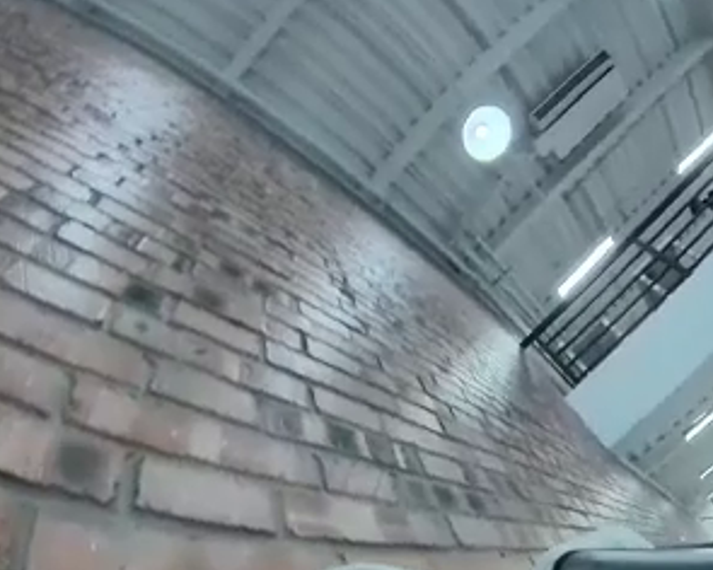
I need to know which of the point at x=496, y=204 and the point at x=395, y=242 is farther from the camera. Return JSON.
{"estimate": "point at x=496, y=204"}

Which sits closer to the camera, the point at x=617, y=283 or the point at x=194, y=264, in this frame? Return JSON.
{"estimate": "point at x=194, y=264"}

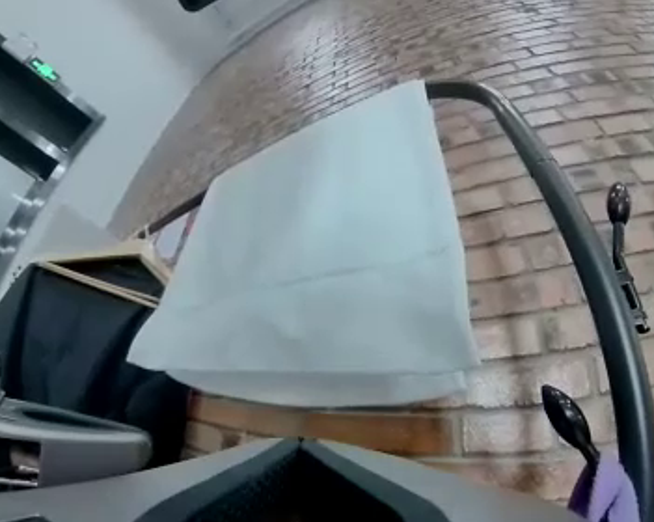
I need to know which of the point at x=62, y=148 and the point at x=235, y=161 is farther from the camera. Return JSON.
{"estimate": "point at x=62, y=148"}

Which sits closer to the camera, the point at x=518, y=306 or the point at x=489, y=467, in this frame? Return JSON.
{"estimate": "point at x=489, y=467"}

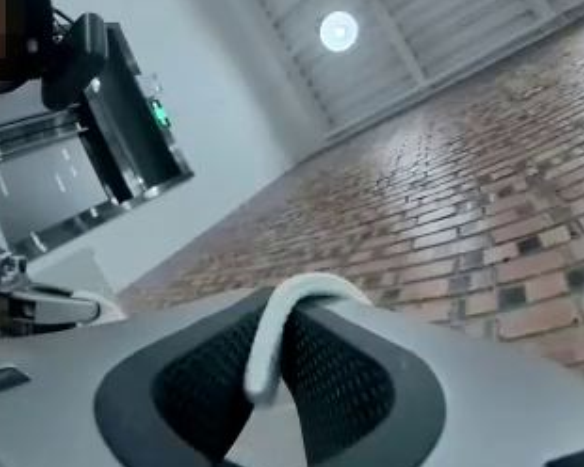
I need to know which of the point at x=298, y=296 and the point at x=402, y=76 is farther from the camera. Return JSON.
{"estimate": "point at x=402, y=76"}

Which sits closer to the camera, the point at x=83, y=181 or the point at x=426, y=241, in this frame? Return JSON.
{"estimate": "point at x=426, y=241"}

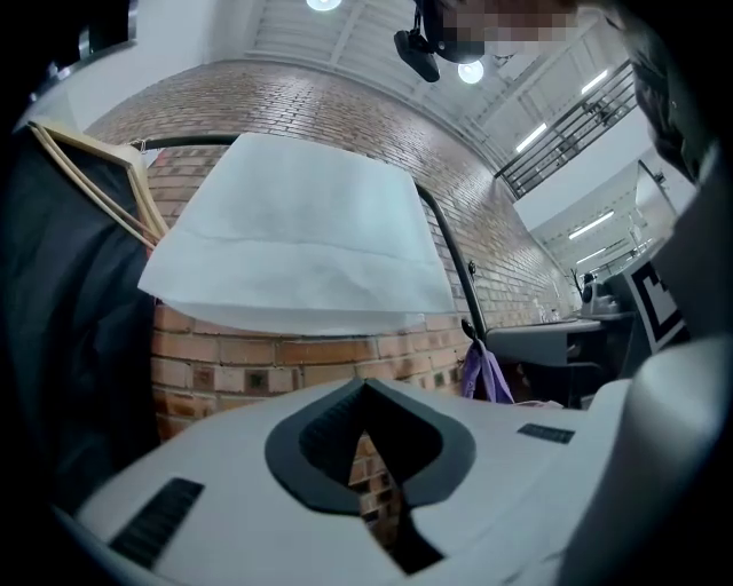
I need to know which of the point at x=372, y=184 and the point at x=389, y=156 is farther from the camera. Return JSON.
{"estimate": "point at x=389, y=156"}

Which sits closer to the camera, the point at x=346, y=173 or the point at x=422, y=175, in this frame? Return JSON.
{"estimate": "point at x=346, y=173"}

